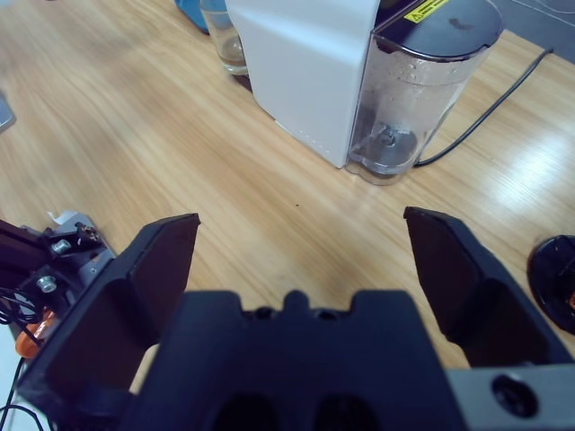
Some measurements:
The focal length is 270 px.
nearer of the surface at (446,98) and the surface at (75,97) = The surface at (446,98)
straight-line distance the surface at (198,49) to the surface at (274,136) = 10 inches
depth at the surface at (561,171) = 13 inches
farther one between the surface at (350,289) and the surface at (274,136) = The surface at (274,136)
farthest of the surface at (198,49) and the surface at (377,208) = The surface at (198,49)
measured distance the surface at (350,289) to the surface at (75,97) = 21 inches
